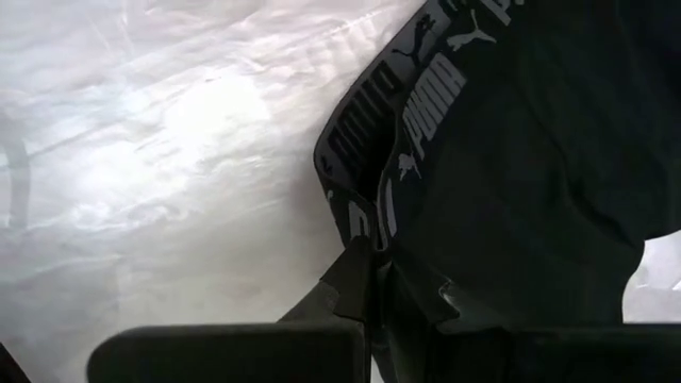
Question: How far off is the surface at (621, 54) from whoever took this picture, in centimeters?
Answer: ~25.3cm.

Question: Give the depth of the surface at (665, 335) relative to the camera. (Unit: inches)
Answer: ~1.4in.

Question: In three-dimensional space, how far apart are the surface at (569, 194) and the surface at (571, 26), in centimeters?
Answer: ~11.9cm.

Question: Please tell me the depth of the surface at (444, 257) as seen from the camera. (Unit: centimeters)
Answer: ~21.8cm.

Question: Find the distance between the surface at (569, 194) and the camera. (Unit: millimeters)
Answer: ~248mm.

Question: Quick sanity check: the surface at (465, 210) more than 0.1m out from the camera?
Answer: Yes.

